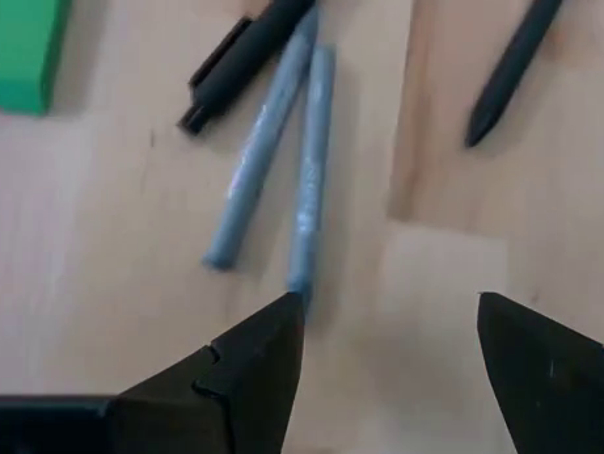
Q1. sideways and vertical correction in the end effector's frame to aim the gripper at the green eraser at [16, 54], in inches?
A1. left 4.1 in, up 2.5 in

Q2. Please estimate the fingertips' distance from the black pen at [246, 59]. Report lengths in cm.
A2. 8.7 cm

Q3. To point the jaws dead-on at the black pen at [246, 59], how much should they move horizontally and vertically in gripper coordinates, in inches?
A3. left 1.7 in, up 2.5 in

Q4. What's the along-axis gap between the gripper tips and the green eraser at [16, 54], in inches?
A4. 1.1 in

